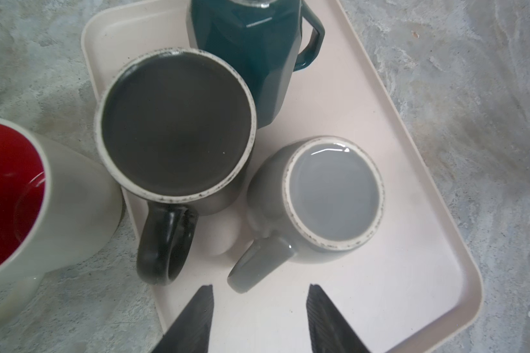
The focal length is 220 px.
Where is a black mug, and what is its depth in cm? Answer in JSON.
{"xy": [175, 118], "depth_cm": 10.8}
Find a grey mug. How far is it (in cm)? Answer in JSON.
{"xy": [315, 189], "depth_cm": 9.8}
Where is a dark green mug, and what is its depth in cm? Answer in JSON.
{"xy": [248, 8], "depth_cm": 10.9}
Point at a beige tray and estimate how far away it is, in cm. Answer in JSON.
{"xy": [403, 287], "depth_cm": 19.7}
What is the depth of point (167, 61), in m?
0.111
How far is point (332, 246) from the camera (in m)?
0.092
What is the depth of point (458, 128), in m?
0.242
